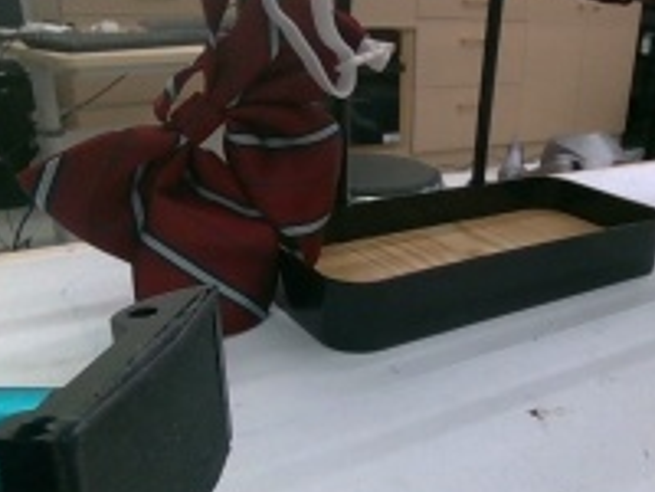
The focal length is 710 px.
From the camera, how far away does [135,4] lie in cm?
242.6

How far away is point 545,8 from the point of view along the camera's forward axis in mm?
3189

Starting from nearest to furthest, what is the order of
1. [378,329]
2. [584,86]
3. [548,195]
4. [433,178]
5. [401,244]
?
[378,329], [401,244], [548,195], [433,178], [584,86]

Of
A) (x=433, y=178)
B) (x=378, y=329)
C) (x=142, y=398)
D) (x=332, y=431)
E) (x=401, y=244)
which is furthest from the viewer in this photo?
(x=433, y=178)

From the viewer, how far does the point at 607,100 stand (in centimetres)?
355.2

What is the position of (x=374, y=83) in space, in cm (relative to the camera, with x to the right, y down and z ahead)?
(21.1, -68.2, 306.1)

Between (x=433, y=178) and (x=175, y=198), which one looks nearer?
(x=175, y=198)

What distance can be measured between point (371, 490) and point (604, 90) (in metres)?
3.71

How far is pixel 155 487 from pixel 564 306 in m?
0.28

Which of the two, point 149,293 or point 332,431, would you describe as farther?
point 149,293

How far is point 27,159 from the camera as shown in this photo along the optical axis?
2.60 meters

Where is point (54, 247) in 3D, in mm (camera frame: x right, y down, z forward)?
(-142, 2, 403)

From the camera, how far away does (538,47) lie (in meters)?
3.24

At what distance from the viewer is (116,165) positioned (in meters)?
0.28

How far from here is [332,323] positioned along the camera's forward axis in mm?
282

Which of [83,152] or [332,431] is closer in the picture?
[332,431]

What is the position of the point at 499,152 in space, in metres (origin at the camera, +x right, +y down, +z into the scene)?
(0.821, -0.444, 3.335)

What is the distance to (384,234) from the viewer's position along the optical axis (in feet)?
1.26

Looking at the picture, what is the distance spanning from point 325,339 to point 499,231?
5.90 inches

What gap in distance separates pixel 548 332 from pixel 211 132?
162 mm

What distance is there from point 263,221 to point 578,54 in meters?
3.43

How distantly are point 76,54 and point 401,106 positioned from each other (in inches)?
75.88

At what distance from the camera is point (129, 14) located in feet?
7.95
